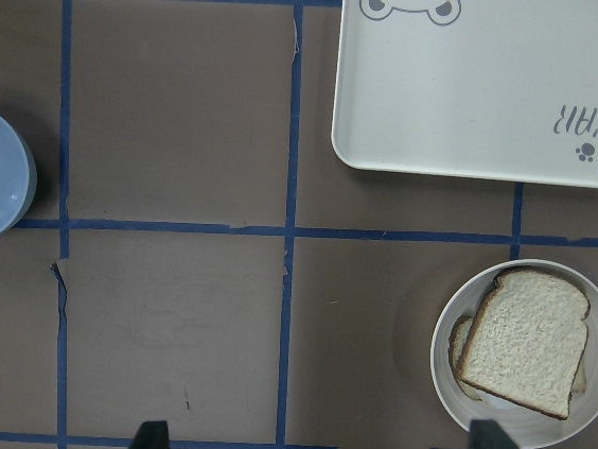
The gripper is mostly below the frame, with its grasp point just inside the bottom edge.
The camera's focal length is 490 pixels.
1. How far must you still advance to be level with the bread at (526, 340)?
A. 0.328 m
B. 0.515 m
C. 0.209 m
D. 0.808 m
A.
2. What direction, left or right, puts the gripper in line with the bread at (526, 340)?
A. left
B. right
B.
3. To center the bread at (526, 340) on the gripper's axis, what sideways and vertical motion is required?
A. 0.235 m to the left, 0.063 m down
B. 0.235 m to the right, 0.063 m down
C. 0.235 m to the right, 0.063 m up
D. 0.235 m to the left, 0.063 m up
B.
